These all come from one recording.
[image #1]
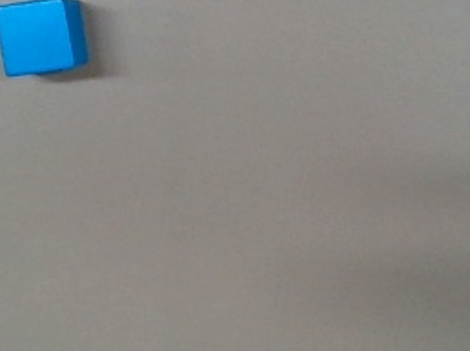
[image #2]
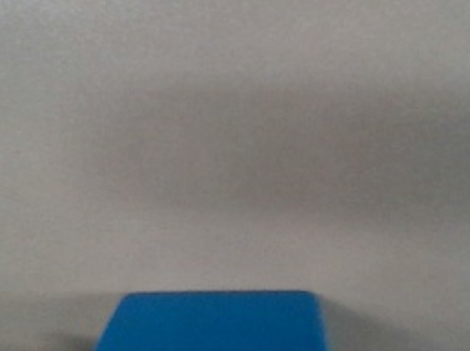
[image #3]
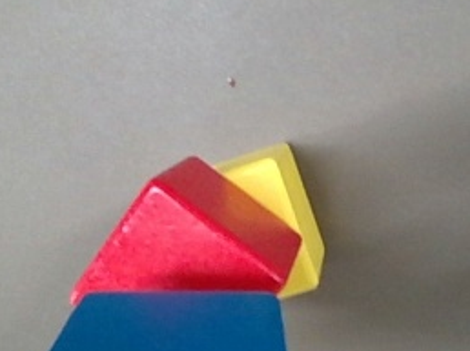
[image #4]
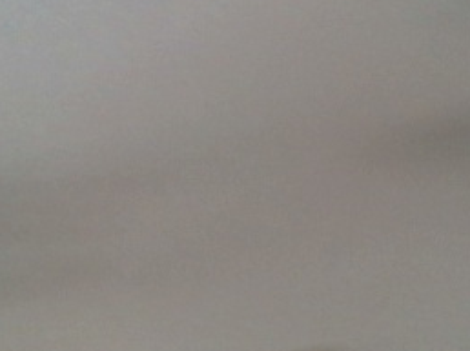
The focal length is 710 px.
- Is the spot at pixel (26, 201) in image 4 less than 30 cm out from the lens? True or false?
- False
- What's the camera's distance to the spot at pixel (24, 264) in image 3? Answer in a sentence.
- In camera coordinates, the spot at pixel (24, 264) in image 3 has a depth of 32.3 cm.
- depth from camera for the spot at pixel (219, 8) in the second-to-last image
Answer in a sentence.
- Measured from the camera, the spot at pixel (219, 8) in the second-to-last image is 28.8 cm away.
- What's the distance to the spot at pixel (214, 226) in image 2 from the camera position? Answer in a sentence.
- The depth at the spot at pixel (214, 226) in image 2 is 16.8 cm.
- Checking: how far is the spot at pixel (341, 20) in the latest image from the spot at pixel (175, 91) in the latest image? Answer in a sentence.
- The actual distance between the spot at pixel (341, 20) in the latest image and the spot at pixel (175, 91) in the latest image is close to 13.4 cm.
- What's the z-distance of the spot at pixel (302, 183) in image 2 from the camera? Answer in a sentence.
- The distance between the lens and the spot at pixel (302, 183) in image 2 is 16.5 cm.
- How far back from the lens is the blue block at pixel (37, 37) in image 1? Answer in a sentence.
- The blue block at pixel (37, 37) in image 1 lies at roughly 47.8 cm from the camera.
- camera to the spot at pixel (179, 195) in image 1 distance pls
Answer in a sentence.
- The spot at pixel (179, 195) in image 1 is at a depth of 54.6 cm.
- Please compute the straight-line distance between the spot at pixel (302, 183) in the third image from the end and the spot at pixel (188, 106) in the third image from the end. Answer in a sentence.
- A string stretched from the spot at pixel (302, 183) in the third image from the end to the spot at pixel (188, 106) in the third image from the end would measure 3.2 cm.
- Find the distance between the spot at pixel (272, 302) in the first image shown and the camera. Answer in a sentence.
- The camera sees the spot at pixel (272, 302) in the first image shown at a depth of 56.4 cm.
